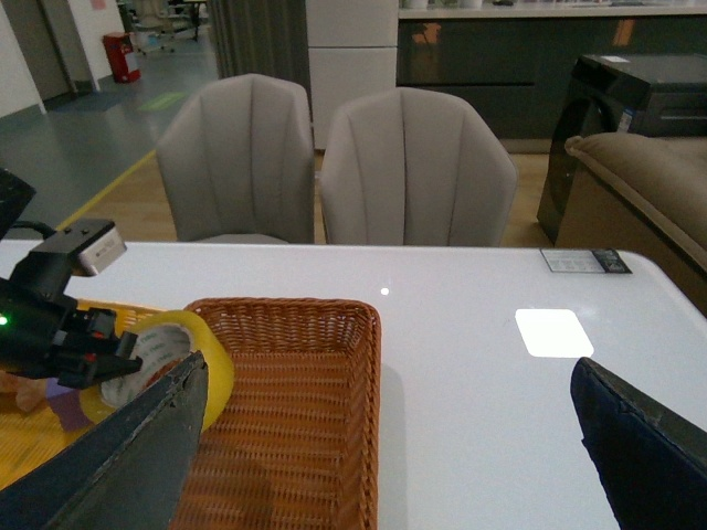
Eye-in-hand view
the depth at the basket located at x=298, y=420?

Approx. 47.1 centimeters

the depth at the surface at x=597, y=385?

Approx. 9.0 centimeters

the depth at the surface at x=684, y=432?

Approx. 7.4 centimeters

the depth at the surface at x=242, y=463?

Approx. 42.9 centimeters

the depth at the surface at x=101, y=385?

Approx. 39.0 centimeters

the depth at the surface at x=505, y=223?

Approx. 103.3 centimeters

